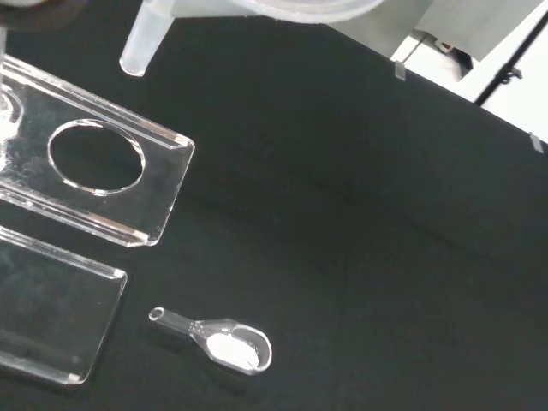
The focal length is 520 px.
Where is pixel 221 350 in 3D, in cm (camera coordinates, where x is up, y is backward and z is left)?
(-11.8, -42.7, 4.5)

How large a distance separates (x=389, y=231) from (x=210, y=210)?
22.2 centimetres

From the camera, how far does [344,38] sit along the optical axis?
813 mm

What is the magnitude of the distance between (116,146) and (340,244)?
25.0cm

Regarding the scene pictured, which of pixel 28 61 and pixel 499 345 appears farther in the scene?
pixel 499 345

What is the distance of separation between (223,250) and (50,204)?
260mm

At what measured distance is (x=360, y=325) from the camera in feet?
1.685

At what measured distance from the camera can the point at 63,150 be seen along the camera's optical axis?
47.5cm

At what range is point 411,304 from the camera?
1.839 feet

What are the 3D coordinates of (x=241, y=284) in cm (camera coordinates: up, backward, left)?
(-7.2, -47.8, 3.2)

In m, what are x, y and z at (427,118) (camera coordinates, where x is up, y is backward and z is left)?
(0.132, -0.791, -0.227)

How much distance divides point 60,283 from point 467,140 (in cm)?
63.0

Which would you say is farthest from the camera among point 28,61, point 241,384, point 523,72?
point 523,72

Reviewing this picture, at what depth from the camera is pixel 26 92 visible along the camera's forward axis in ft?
0.833

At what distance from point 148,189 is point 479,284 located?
488mm

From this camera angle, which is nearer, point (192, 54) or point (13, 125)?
point (13, 125)

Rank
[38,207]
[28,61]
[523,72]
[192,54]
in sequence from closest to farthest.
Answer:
[38,207] → [28,61] → [192,54] → [523,72]

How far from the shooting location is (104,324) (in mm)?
402

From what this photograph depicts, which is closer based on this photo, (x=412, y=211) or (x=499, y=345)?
(x=499, y=345)

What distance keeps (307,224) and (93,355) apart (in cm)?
25.6

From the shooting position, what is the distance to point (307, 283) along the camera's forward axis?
1.685 feet

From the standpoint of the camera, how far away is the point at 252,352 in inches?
17.15

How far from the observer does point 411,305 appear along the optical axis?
0.560 m
